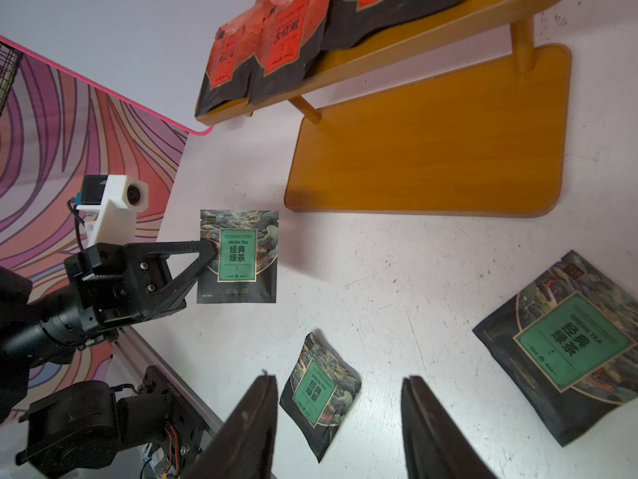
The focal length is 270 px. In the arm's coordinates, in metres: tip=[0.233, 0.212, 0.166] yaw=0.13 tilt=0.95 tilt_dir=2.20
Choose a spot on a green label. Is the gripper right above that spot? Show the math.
Green label: pixel (573, 340)
Going straight down, the gripper lands at: (450, 364)
Gap right in the picture ≈ 0.081 m
Gap up in the picture ≈ 0.018 m
Picture right, in the arm's axes = (cos(yaw), sin(yaw)) = (cos(0.13), sin(0.13)) = (0.992, 0.130)
Picture up, in the arm's axes = (-sin(yaw), cos(yaw)) = (-0.130, 0.992)
Move = gap right * picture right + gap up * picture up = 0.081 * (0.992, 0.130) + 0.018 * (-0.130, 0.992) = (0.078, 0.028) m
Goal = tip + move = (0.233, 0.212) + (0.078, 0.028) = (0.311, 0.240) m
Distance to move = sqrt(0.078^2 + 0.028^2) = 0.083 m
Lined up (within 0.02 m)? 0.083 >= 0.02, so no
